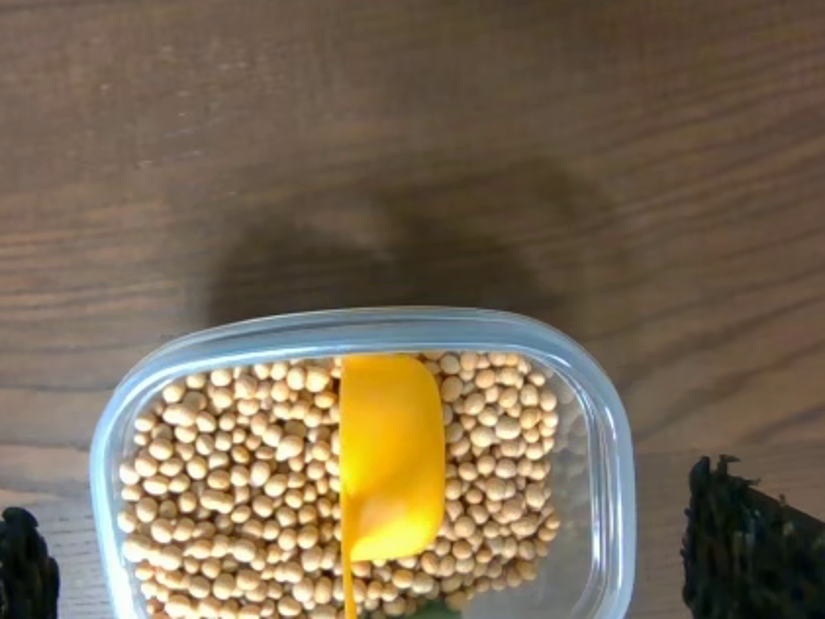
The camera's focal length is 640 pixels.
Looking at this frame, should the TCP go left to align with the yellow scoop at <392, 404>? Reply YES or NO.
NO
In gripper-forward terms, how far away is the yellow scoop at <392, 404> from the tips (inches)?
Something like 3.7 inches.
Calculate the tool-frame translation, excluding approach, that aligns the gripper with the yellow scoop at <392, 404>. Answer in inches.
Move the gripper 0.6 inches right and 1.3 inches down.
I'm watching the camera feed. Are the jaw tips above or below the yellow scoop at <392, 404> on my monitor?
In the picture, the jaw tips are below the yellow scoop at <392, 404>.
